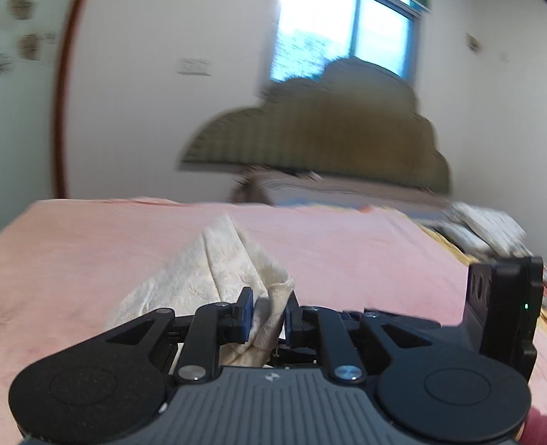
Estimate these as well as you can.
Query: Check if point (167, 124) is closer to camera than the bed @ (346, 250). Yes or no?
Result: no
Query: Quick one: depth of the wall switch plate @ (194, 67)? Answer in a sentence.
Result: It's roughly 1.25 m from the lens.
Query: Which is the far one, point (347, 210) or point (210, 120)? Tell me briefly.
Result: Farther: point (210, 120)
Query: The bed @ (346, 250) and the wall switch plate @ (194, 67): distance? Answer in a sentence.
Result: My estimate is 1.27 m.
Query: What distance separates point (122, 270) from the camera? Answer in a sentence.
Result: I'd say 0.39 m.
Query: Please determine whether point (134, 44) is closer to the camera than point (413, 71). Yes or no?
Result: yes
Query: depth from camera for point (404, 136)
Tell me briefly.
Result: Roughly 1.76 m from the viewpoint.
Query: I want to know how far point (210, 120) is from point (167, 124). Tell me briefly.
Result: Straight line: 0.24 m.
